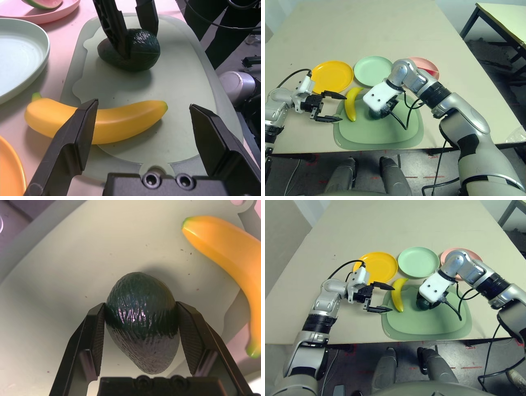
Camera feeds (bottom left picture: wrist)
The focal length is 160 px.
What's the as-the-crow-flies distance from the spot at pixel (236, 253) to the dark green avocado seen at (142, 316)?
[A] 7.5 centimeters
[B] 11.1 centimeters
B
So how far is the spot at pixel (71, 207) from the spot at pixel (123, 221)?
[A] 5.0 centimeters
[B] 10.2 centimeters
A
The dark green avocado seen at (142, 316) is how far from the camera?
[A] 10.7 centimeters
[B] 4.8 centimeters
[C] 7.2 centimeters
A
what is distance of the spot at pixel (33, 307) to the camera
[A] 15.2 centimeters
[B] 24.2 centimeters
A
